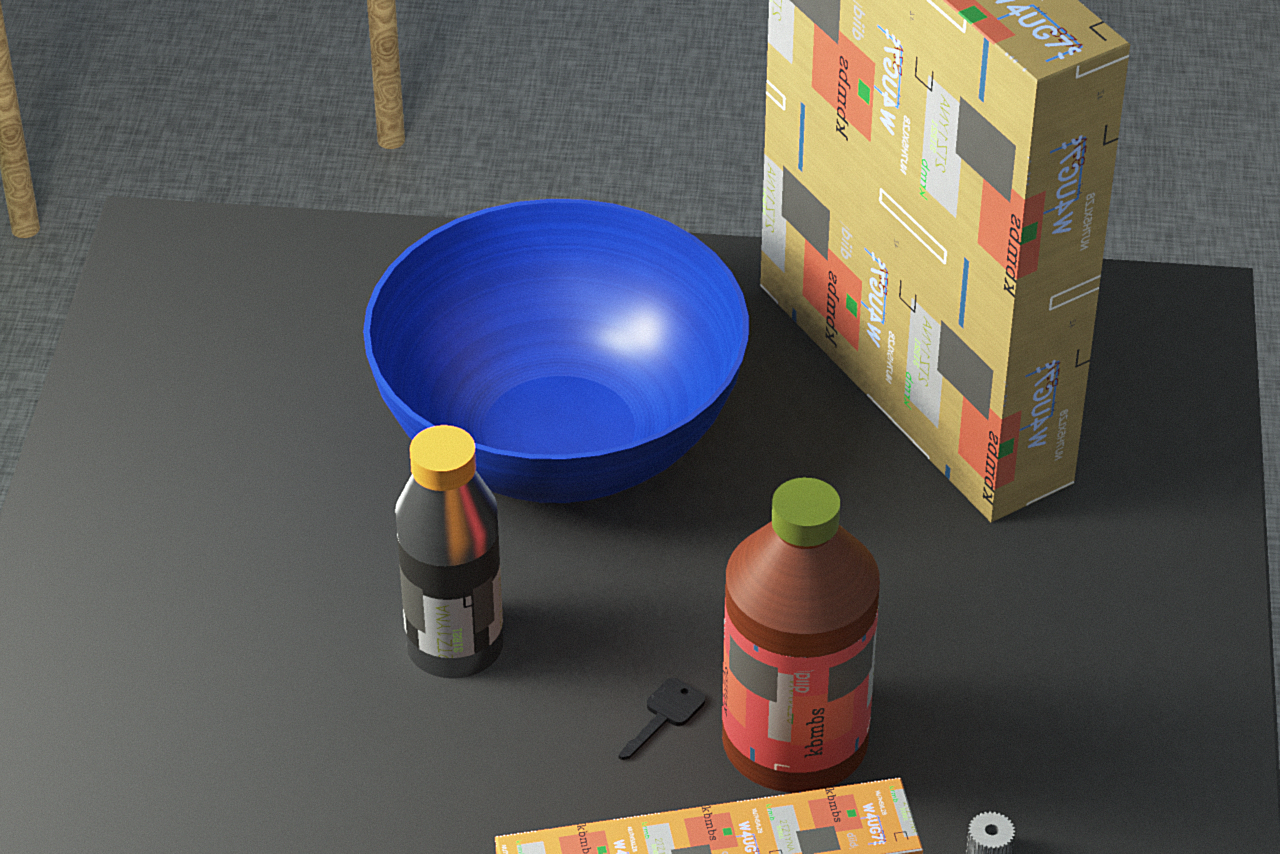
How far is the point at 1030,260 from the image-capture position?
5.023ft

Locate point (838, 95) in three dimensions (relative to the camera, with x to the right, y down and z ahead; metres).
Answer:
(0.099, -0.165, 1.618)

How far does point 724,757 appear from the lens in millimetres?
1540

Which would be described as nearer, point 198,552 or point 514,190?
point 198,552

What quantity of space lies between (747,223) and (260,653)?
66.17 inches

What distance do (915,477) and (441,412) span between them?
0.815ft

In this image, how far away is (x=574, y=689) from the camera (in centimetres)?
157.1

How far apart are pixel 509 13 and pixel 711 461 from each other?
1844mm

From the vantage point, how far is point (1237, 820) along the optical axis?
1512mm

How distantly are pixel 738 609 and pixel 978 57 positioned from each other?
276mm

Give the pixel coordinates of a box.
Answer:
[948, 218]

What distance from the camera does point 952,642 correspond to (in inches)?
62.68

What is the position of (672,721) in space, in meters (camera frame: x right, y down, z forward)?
(0.016, 0.141, 1.553)

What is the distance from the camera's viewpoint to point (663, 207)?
127.22 inches

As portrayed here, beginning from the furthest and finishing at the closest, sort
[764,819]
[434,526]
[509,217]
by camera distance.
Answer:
[509,217]
[434,526]
[764,819]

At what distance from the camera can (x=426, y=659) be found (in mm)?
1572

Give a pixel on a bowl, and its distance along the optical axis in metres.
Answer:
(559,343), 1.731 metres

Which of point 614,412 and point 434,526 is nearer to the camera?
point 434,526

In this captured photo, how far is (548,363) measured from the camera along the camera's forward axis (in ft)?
5.666
